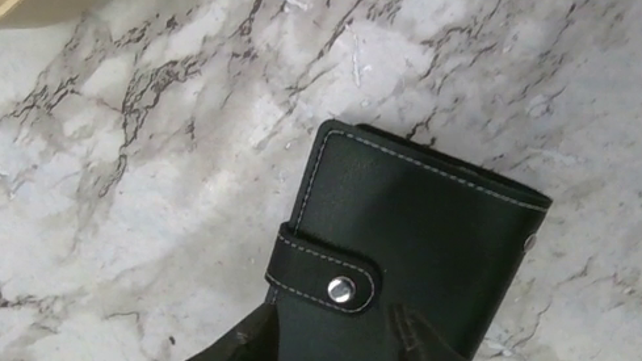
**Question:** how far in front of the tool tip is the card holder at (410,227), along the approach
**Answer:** Around 4.4 cm forward.

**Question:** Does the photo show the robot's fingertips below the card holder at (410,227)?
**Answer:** Yes.

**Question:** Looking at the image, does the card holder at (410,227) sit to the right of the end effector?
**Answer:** yes

